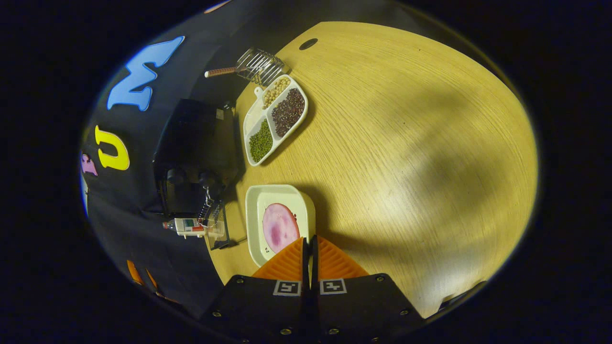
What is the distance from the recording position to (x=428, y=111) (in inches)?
3.64

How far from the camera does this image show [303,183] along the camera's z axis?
0.188 m

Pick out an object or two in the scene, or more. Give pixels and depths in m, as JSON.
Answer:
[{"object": "black electric oven", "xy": [196, 153], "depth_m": 0.229}, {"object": "pink ham slice", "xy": [279, 227], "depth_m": 0.187}]

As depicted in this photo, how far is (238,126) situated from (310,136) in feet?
0.886

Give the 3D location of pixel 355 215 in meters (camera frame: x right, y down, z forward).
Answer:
(0.047, 0.044, 0.138)

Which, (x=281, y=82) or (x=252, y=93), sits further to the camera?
(x=252, y=93)

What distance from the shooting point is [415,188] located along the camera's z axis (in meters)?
0.103

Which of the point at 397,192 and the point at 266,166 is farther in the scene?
the point at 266,166

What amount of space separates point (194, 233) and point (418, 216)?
2.510 feet

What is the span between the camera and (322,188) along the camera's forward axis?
168mm

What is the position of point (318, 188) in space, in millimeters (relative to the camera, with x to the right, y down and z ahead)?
(13, 16, 172)

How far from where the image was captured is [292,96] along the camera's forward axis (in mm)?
198

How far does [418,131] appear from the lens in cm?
10.1

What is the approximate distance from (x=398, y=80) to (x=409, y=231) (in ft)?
0.547

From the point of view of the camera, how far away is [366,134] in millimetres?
136

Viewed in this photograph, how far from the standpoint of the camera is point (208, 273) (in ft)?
1.979

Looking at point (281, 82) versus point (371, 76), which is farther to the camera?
point (281, 82)

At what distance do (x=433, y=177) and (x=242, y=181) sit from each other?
32.2 cm
